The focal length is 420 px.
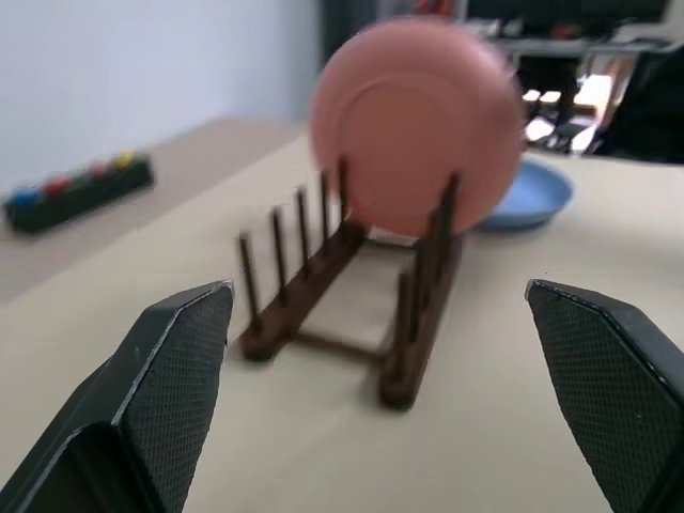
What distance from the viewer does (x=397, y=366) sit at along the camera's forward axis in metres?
0.251

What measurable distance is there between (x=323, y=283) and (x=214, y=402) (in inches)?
10.12

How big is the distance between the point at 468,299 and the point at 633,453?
0.273m

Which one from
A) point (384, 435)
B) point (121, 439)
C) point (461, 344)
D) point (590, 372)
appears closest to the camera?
point (121, 439)

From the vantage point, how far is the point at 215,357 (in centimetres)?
9.0

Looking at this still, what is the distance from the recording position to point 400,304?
9.28 inches

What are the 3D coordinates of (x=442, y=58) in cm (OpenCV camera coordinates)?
(7.0, -14.0, 29.2)

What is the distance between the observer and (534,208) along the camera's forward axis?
466mm

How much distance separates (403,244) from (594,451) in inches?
12.95

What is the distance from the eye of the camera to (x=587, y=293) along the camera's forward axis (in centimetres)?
8.4

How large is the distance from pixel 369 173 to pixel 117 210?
32.9 cm

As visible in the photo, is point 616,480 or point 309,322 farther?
point 309,322

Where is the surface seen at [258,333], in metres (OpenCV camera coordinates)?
(-0.058, 0.051, 0.292)

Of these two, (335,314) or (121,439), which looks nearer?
(121,439)

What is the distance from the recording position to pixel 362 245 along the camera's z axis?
0.401m

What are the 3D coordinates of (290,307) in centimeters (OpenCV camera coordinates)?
(-3.8, 3.5, 31.6)

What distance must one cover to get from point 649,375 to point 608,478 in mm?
22

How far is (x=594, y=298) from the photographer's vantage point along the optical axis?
8.0 cm

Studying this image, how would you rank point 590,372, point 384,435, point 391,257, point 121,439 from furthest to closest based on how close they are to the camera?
point 391,257 > point 384,435 > point 590,372 > point 121,439

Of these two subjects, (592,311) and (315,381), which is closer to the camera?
(592,311)

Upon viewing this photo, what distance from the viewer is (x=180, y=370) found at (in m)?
0.072

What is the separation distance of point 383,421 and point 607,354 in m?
0.186

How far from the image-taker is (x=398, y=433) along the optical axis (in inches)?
9.21
